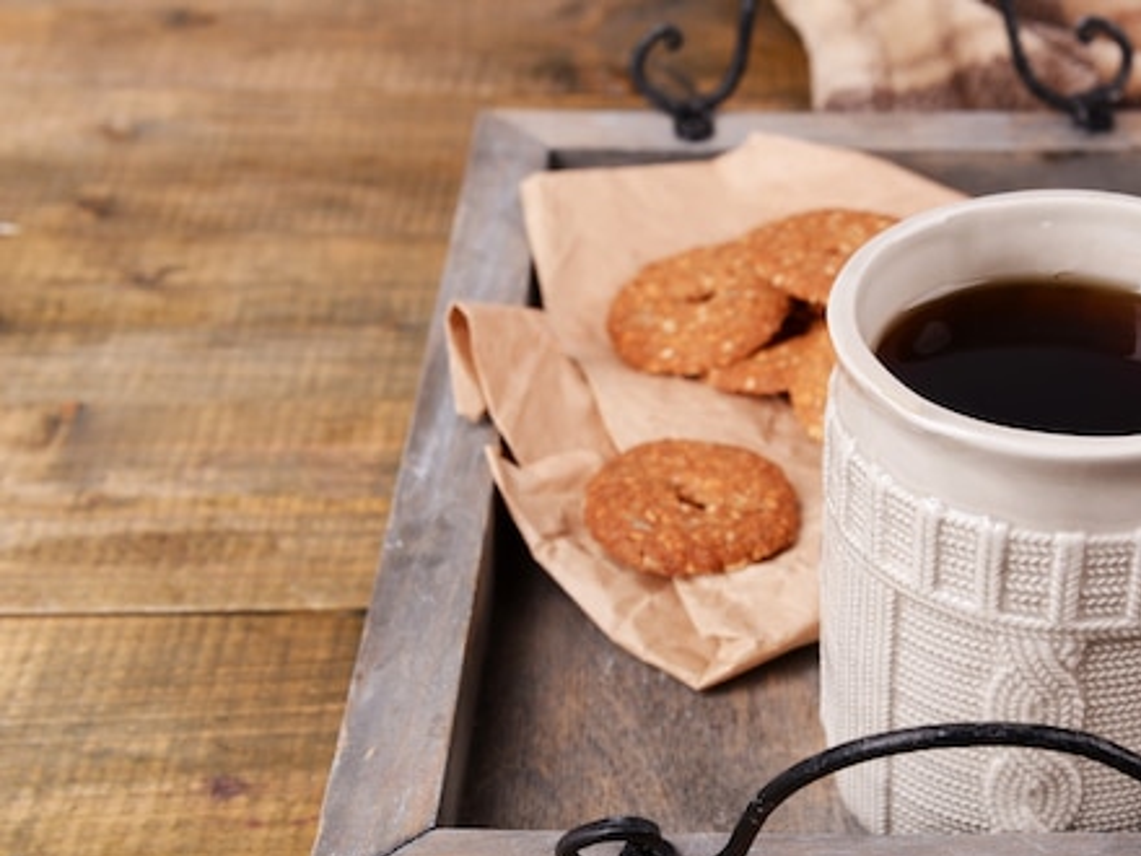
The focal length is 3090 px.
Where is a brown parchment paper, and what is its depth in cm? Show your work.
Position in the image: (628, 405)
Edges: (639, 654), (665, 167)
Apparent size = sqrt((665 - 639)^2 + (654 - 167)^2) = 488 px
Real size ≈ 12.4 cm
Distance = focal length * real size / apparent size = 3090 * 12.4 / 488 = 78.5 cm
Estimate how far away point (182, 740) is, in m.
0.719
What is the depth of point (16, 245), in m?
0.911
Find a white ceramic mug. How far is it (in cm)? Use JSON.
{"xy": [1082, 527], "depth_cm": 58.4}
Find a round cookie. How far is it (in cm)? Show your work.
Position in the image: (691, 507)
Edges: (584, 507), (799, 509)
Apparent size = sqrt((799 - 584)^2 + (509 - 507)^2) = 215 px
Real size ≈ 5.2 cm
Distance = focal length * real size / apparent size = 3090 * 5.2 / 215 = 74.7 cm
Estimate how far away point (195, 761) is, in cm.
71.4
